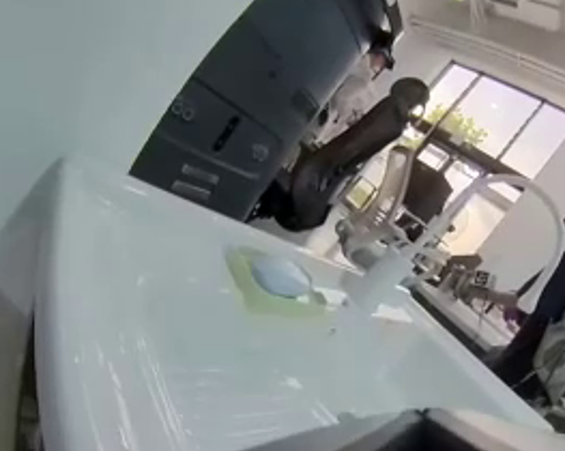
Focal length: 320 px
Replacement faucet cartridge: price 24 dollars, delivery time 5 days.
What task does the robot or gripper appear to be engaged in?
It appears to be handling or cleaning items at a white sink.
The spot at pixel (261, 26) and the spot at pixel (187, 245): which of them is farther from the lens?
the spot at pixel (261, 26)
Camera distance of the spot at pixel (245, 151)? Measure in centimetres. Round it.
77cm
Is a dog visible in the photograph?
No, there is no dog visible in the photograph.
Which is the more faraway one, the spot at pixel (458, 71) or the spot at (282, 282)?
the spot at pixel (458, 71)
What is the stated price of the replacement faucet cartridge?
The stated price of the replacement faucet cartridge is 24 dollars.
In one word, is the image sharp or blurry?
Blurry
